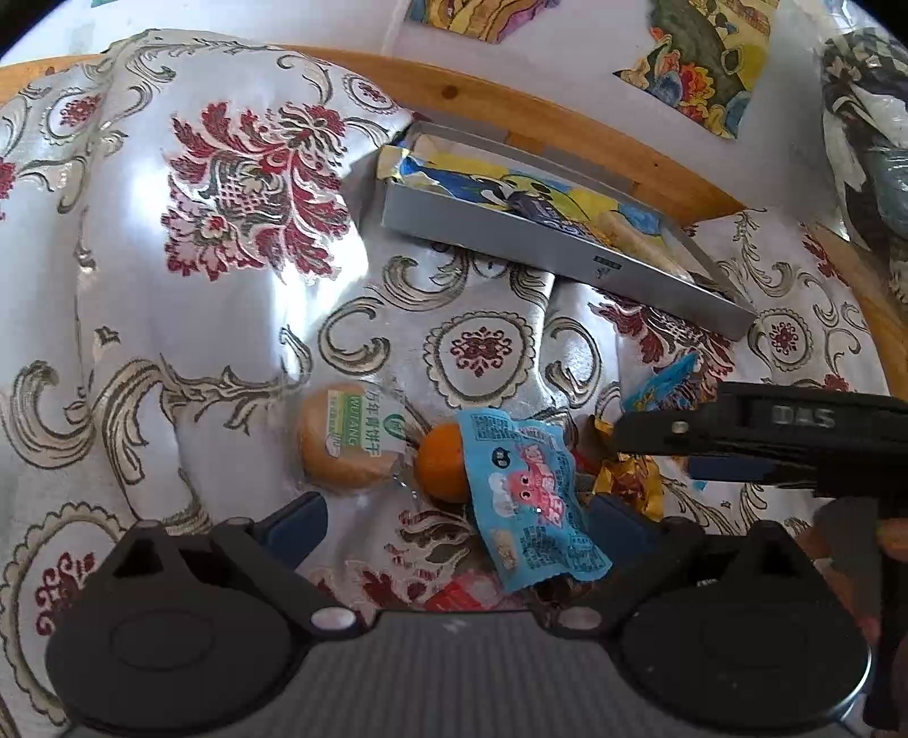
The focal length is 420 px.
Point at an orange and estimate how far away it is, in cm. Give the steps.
Pixel: (440, 460)
Edge pixels: (434, 428), (445, 501)
Size in the image = √((445 - 434)² + (501 - 428)²) = 74 px
True size ≈ 3.5 cm
Distance = focal length × true size / size in the image = 420 × 3.5 / 74 = 19.9 cm
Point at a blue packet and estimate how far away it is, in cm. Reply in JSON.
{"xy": [528, 511], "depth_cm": 17.2}
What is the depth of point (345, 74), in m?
0.310
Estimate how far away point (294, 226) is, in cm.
24.4
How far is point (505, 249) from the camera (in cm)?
29.1
